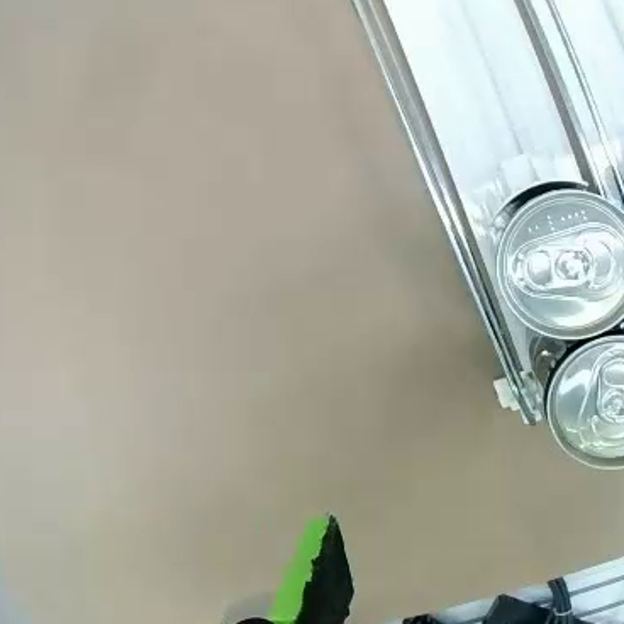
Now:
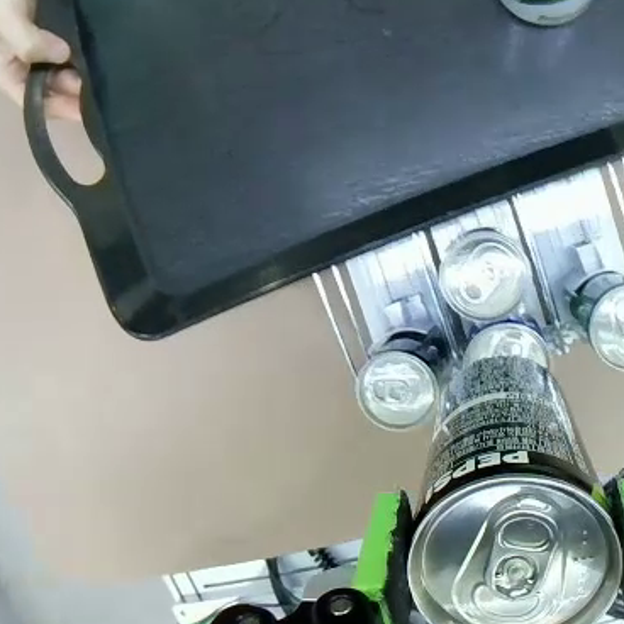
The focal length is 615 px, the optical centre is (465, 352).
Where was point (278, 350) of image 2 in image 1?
[357, 341]
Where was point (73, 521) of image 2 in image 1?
[73, 587]
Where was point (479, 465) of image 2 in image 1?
moved
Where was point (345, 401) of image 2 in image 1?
[460, 411]
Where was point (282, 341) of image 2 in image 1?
[362, 328]
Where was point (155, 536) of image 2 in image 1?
[184, 607]
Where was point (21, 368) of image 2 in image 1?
out of view
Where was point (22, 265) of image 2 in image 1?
out of view
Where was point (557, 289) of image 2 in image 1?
out of view
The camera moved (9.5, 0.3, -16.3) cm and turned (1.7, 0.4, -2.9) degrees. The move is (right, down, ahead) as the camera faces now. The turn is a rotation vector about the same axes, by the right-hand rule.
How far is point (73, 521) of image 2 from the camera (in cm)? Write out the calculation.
Same point in image 1: (73, 587)
Lens distortion: too large to triangulate
Depth: about 56.3 cm
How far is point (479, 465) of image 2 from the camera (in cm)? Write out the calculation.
Same point in image 1: it moved, so can't triangulate
Depth: about 13.7 cm
